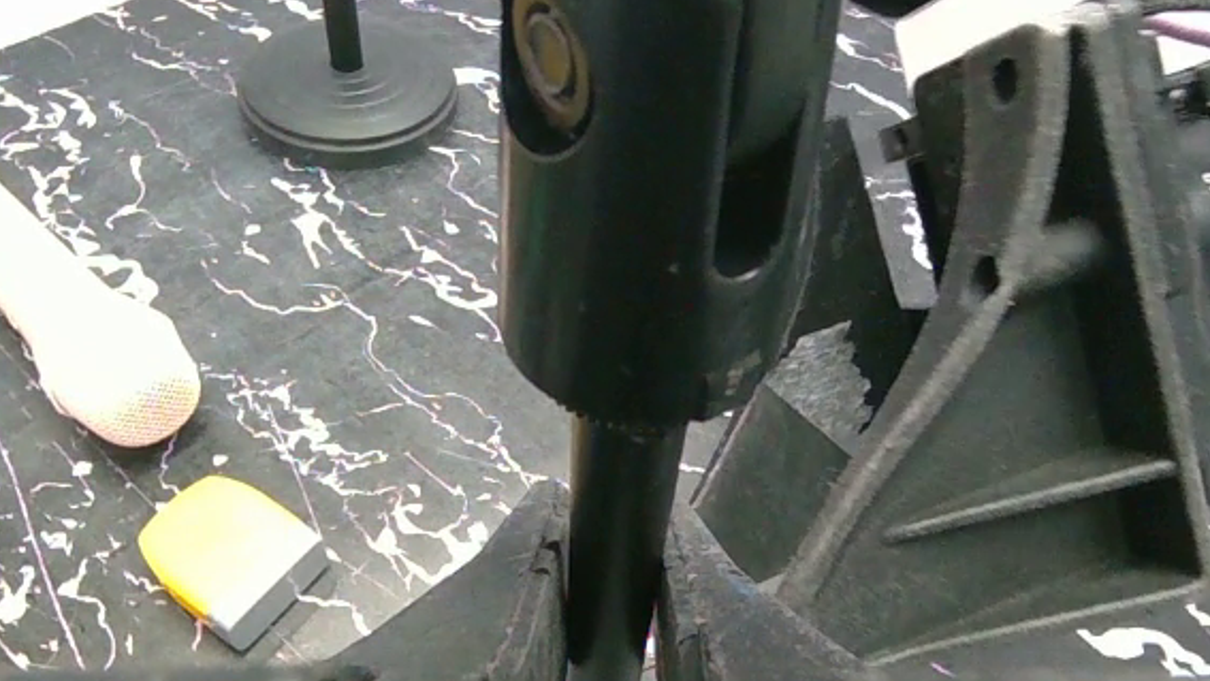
As a diptych made by cutting this image in two, which panel shows the cream microphone at [112, 357], right or left?
=> Left
Printing this photo line by line beginning at the top, would the yellow-and-grey block at [231, 549] start printing later than the cream microphone at [112, 357]?
=> Yes
When the cream microphone at [112, 357] is dragged toward the photo's centre, which side of it trails, right or left?
=> Left
If this photo were rotated a quarter turn clockwise, which part would the yellow-and-grey block at [231, 549] end up in, bottom or top?
=> Top
